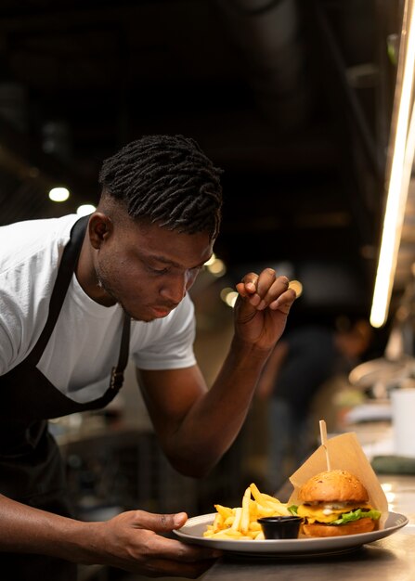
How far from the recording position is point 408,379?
17.2 ft

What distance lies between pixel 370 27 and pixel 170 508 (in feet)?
15.6

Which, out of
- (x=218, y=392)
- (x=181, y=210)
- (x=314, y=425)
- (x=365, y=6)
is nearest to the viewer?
(x=181, y=210)

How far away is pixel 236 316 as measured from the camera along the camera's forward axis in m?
1.84

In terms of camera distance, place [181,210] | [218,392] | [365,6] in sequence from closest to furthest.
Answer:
[181,210]
[218,392]
[365,6]

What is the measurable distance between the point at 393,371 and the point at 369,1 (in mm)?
2197

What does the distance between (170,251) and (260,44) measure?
2824mm

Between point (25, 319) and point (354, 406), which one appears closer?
point (25, 319)

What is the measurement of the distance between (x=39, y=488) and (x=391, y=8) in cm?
164

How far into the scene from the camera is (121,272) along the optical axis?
5.45 ft

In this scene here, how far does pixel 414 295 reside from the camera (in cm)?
620

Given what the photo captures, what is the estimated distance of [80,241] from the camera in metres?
1.90

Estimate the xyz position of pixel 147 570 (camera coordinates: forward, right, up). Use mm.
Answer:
(1380, -99, -459)

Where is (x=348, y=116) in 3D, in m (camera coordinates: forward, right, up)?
(4.71, 0.79, 0.97)

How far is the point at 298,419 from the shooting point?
25.8ft

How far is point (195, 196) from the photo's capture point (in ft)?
5.32

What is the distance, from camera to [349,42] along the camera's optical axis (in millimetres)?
4996

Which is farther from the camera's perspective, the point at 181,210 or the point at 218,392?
the point at 218,392

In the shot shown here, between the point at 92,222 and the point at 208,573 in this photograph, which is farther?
the point at 92,222

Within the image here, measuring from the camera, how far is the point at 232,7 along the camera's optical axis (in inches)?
144

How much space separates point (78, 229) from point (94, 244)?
0.64 ft

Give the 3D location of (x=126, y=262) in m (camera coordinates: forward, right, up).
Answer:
(1.65, -0.16, 0.06)

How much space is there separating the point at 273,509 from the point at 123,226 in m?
0.60
